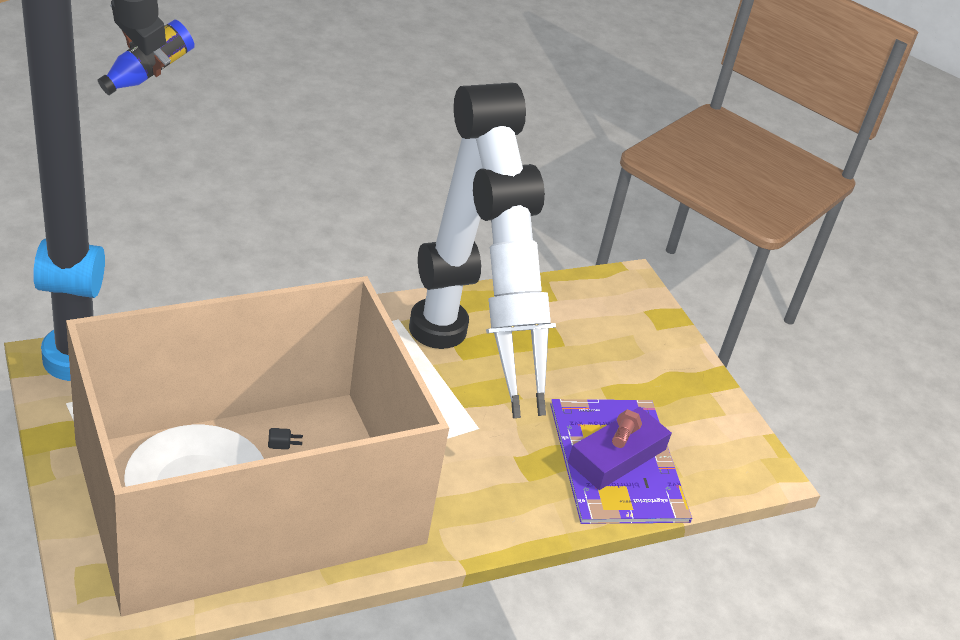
**Question:** is the point at <823, 275> behind the book @ <629, 492> depth-wise
Return a boolean.
**Answer:** True

**Question:** is the charger @ <282, 438> behind the point at <638, 79> depth-wise
Return a boolean.
**Answer:** False

**Question:** is the point at <373, 21> behind the box @ <616, 460> depth-wise
Return a boolean.
**Answer:** True

**Question:** is the point at <899, 462> behind the point at <430, 497> depth-wise
Return a boolean.
**Answer:** True

**Question:** is the bolt @ <626, 427> behind the point at <240, 214> depth-wise
Return a boolean.
**Answer:** False

